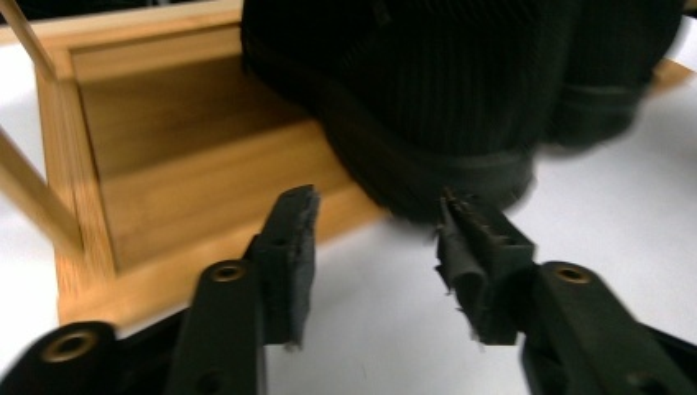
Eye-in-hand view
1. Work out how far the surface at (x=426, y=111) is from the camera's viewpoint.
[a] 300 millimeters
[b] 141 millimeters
b
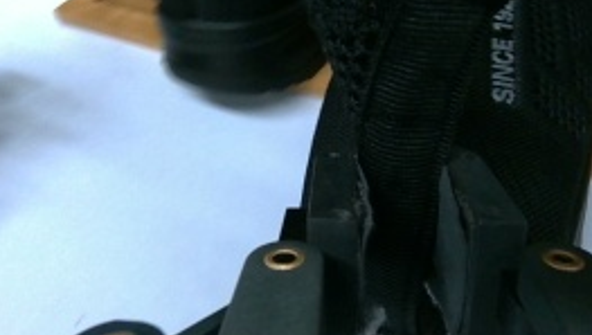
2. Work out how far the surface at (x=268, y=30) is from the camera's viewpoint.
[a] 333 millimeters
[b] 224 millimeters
b
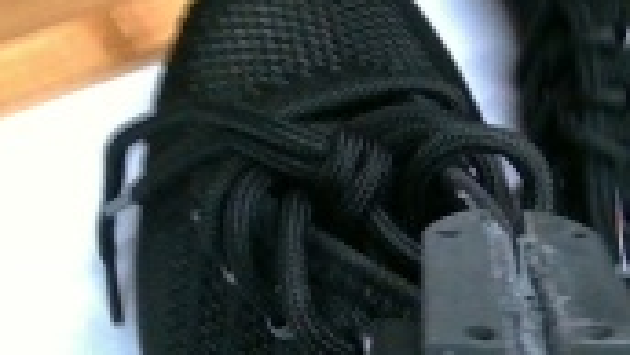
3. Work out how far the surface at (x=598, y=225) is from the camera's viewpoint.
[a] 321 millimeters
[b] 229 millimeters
b
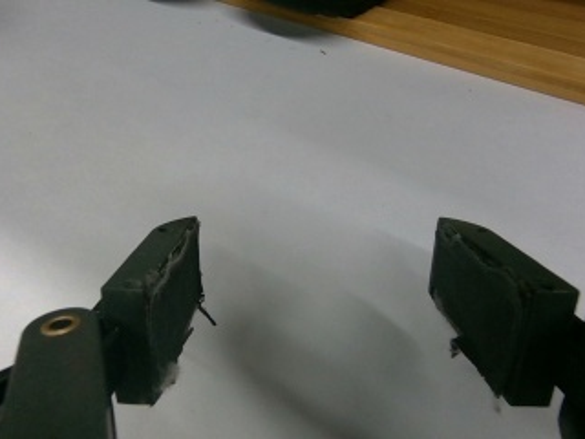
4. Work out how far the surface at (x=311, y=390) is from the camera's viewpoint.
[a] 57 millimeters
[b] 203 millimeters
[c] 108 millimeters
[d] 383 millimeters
c
